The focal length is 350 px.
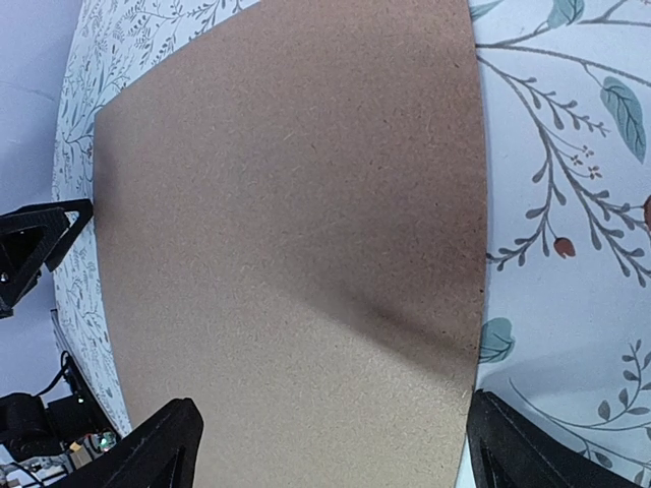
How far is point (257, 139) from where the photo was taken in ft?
0.443

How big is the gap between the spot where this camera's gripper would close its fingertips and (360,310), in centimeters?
3.8

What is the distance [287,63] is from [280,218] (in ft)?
0.200

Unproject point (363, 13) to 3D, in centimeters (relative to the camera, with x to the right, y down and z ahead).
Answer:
(1.3, -7.9, 10.2)

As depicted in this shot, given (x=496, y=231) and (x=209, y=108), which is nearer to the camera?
(x=496, y=231)

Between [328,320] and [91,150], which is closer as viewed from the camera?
[328,320]

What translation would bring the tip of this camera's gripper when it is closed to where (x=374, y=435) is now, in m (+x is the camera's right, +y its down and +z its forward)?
(0.017, 0.021, 0.024)

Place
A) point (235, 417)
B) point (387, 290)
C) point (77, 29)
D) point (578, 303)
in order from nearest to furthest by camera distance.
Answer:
point (578, 303) → point (387, 290) → point (235, 417) → point (77, 29)

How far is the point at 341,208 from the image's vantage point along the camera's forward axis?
0.116 m

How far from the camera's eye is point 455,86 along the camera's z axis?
0.292 ft

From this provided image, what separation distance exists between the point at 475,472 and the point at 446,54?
4.92 inches

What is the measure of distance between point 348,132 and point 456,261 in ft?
0.177

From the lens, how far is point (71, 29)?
347 millimetres

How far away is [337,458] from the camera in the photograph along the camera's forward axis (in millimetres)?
130

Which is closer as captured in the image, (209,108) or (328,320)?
(328,320)

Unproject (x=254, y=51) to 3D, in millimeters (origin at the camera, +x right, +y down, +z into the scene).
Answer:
(-31, -82, 132)

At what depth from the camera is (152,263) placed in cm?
19.8

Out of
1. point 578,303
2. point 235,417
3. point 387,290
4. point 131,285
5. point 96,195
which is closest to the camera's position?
point 578,303

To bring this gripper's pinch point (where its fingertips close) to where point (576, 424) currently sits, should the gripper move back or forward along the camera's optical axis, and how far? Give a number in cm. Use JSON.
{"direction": "back", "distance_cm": 1.8}

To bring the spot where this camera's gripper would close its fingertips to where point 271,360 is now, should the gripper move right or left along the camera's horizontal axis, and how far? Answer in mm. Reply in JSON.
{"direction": "left", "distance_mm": 26}

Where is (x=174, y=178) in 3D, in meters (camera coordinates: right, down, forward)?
(-0.083, -0.035, 0.174)

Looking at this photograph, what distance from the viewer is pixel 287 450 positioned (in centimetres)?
14.8

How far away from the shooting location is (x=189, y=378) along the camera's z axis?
190 mm

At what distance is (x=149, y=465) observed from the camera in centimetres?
6.2

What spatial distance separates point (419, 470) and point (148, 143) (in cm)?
22.3

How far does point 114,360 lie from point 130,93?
0.790ft
